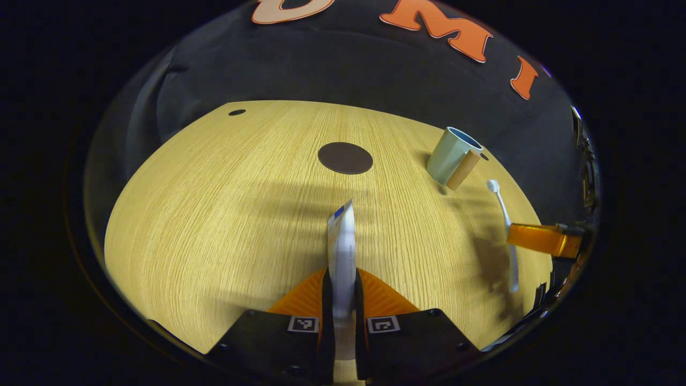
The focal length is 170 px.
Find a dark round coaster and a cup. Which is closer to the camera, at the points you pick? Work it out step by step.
Dark round coaster: pixel (344, 157), depth ≈ 27.6 cm
Cup: pixel (456, 143), depth ≈ 22.4 cm
Depths: 22.4 < 27.6
Answer: cup
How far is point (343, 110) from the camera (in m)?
0.46
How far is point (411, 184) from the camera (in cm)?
25.9
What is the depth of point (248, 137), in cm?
28.2
